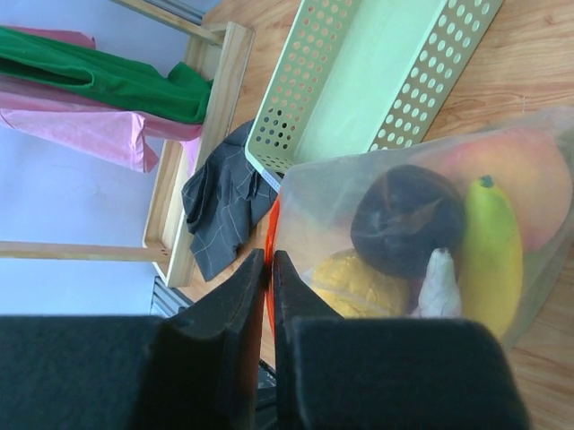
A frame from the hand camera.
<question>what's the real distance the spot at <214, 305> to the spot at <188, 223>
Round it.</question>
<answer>roughly 25 inches</answer>
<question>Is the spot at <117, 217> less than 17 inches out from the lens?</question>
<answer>no</answer>
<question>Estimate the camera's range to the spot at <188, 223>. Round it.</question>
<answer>Maybe 28 inches.</answer>
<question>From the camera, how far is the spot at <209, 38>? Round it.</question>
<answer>The spot at <209, 38> sits about 29 inches away.</answer>
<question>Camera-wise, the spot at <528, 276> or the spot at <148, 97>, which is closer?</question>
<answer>It's the spot at <528, 276>.</answer>
